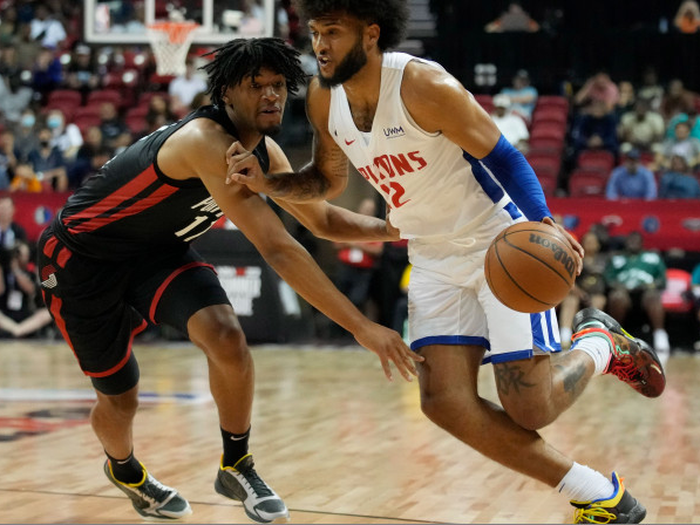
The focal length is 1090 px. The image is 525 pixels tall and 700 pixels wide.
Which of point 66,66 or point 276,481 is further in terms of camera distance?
point 66,66

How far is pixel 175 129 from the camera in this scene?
4.16m

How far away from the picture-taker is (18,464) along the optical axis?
5.41 m

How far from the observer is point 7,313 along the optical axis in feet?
44.7

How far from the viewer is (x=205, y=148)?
3.94 meters

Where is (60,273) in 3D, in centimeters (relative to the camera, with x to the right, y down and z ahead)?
(-118, 5, 444)

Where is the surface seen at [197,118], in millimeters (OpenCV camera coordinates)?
(-580, -547, 4142)

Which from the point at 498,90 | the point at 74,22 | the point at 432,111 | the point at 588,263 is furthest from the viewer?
the point at 74,22

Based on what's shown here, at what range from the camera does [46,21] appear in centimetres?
1860

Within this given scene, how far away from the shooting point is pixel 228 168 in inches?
153

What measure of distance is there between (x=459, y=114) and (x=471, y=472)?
7.19 ft

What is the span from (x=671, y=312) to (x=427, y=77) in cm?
912

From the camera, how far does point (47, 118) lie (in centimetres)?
1620

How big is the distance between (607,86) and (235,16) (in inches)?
225

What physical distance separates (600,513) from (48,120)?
44.9 ft

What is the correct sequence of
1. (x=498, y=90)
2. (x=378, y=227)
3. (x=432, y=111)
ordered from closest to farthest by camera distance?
(x=432, y=111) → (x=378, y=227) → (x=498, y=90)

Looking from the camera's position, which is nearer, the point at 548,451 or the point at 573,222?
the point at 548,451

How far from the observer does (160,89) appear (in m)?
17.0

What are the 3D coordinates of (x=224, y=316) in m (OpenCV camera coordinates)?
(-0.49, 0.21, 4.25)

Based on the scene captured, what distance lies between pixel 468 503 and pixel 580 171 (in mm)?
9667

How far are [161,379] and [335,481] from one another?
4.48m

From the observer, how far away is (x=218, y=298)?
14.3 feet

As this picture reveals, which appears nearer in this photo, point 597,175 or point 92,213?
point 92,213
